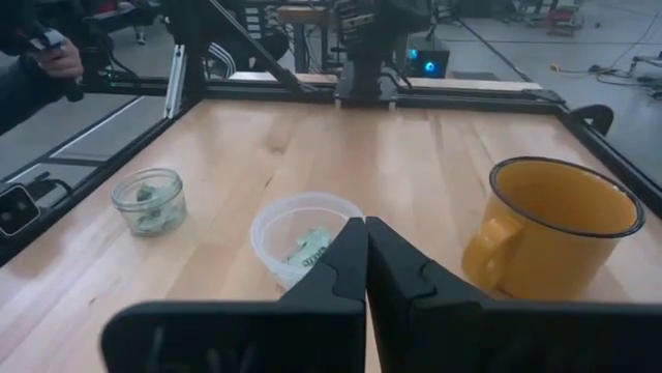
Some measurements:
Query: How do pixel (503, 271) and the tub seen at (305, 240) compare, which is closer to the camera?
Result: pixel (503, 271)
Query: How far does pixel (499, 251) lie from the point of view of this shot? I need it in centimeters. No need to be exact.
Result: 26
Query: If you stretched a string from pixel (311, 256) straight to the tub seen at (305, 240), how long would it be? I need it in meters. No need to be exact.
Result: 0.02
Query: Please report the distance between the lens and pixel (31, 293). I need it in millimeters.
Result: 309
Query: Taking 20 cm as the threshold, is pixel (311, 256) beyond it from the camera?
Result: Yes
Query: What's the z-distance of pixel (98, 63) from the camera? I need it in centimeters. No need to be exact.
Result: 70
